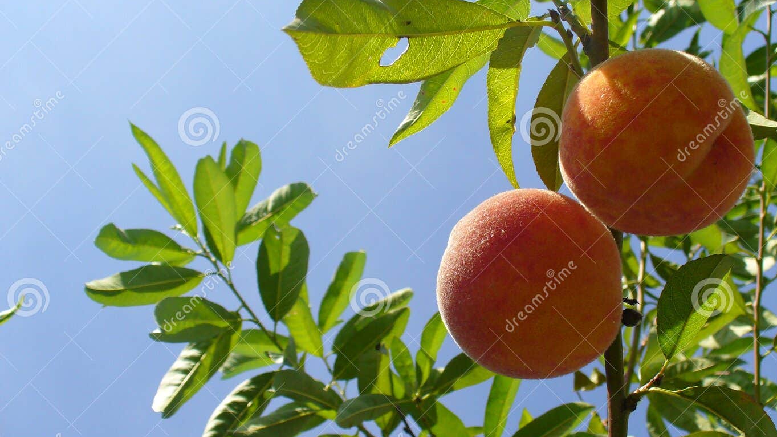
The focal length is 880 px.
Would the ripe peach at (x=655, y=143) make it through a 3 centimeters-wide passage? no
